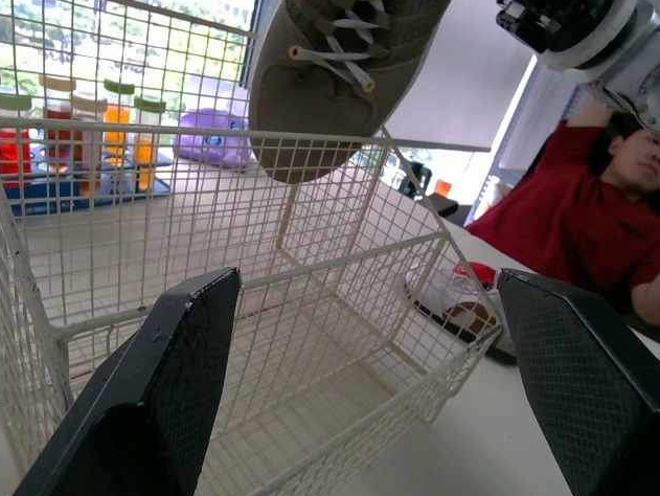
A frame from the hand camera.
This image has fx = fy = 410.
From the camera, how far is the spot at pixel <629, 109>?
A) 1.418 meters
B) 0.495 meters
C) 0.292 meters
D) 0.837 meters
C)
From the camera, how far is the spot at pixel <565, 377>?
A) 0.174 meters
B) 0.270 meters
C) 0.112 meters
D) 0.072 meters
D)
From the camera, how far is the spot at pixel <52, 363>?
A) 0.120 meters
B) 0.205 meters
A)
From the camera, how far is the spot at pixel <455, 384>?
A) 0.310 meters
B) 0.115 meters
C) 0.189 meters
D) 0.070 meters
A)
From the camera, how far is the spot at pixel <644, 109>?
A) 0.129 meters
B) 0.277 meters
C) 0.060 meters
B)
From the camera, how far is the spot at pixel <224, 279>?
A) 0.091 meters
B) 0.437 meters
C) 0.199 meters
A)
